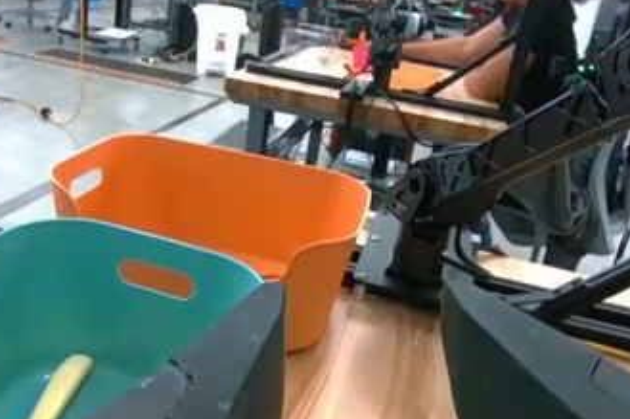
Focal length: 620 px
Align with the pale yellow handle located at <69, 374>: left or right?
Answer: Left, judging by the image.
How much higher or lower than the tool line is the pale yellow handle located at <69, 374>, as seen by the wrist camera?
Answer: Looks like 0.213 m down.
